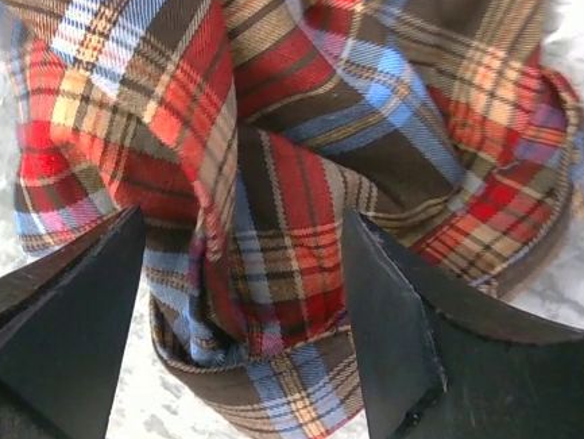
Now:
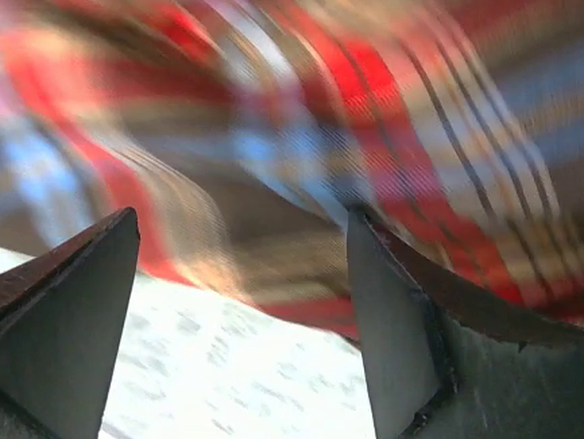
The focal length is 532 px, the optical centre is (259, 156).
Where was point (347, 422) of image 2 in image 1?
hidden
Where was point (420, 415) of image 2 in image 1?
on the gripper
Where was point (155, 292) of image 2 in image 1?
hidden
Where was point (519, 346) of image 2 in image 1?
on the gripper
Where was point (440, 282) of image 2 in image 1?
on the gripper
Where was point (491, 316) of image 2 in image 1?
on the gripper
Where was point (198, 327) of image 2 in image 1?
hidden
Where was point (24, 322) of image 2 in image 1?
on the gripper
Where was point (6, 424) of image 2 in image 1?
on the gripper
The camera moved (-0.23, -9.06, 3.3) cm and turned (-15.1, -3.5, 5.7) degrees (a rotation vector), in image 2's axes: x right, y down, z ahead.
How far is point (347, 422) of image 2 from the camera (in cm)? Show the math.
In image 1: hidden, so can't triangulate
Estimated depth ≈ 24.0 cm
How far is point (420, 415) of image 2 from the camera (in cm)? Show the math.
In image 1: it moves with the camera, so can't triangulate
Estimated depth ≈ 7.9 cm
